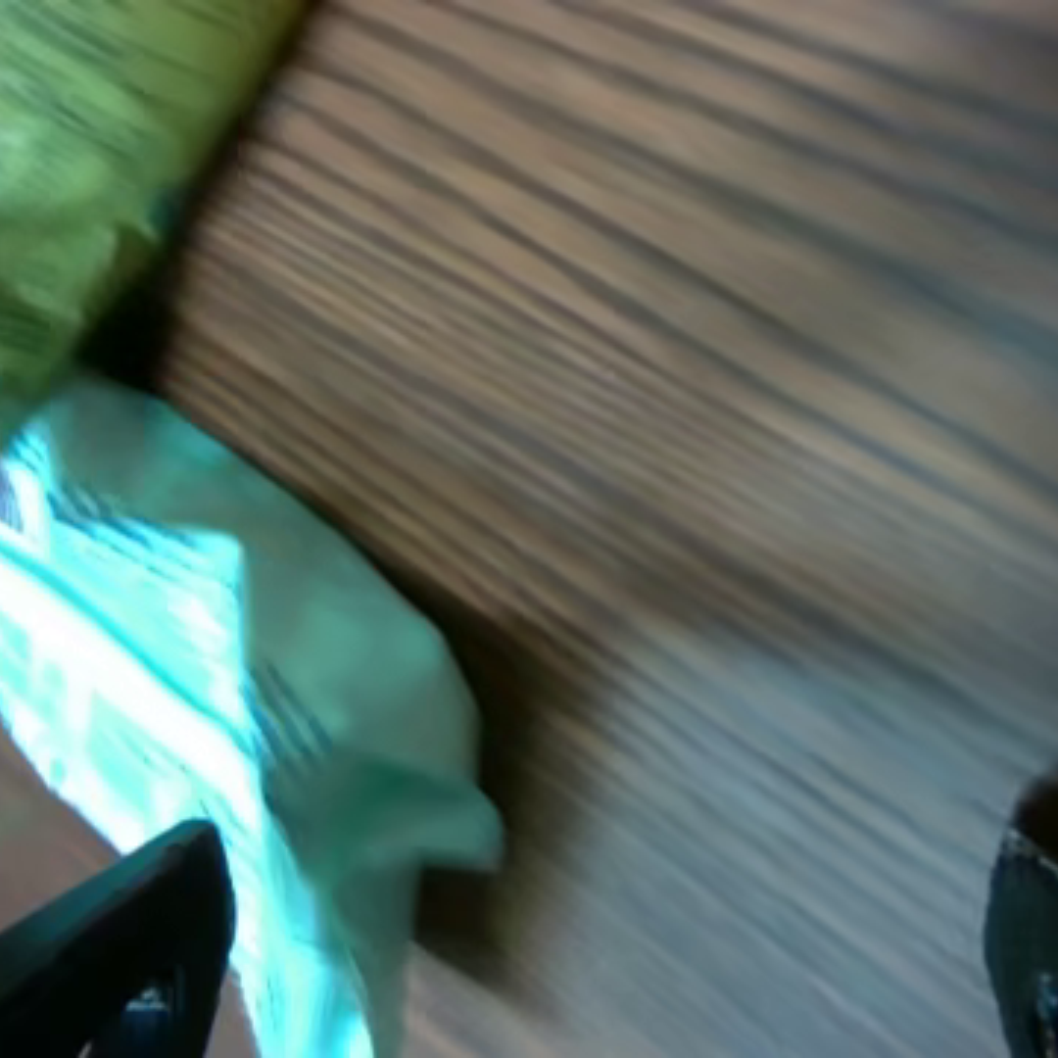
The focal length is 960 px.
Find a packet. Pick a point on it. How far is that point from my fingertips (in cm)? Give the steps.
Where the fingertips would meet: at (603, 875), depth ≈ 9.5 cm
Packet: at (218, 677), depth ≈ 11.2 cm
Ahead = object depth - fingertip depth = 11.2 - 9.5 = 1.7 cm
Right of the fingertips ≈ -4.5 cm
Down from the fingertips ≈ -1.7 cm
Total distance = sqrt(ahead^2 + right^2 + down^2) = sqrt(1.7^2 + (-4.5)^2 + (-1.7)^2) = 5.1 cm
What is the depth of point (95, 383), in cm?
14.5
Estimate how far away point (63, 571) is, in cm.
13.1
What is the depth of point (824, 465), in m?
0.10
